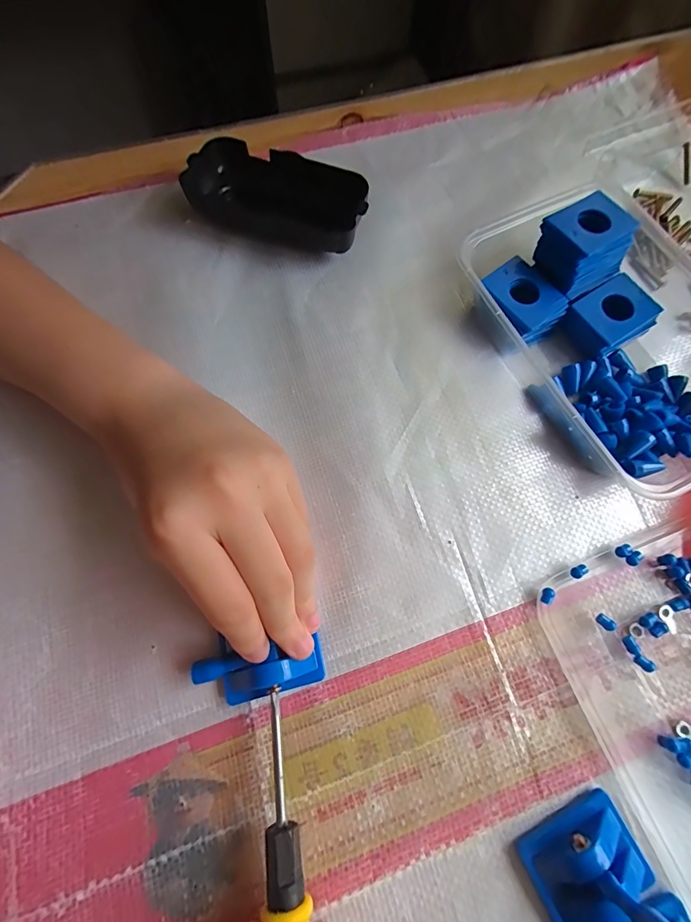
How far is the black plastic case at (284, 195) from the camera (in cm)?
25.5
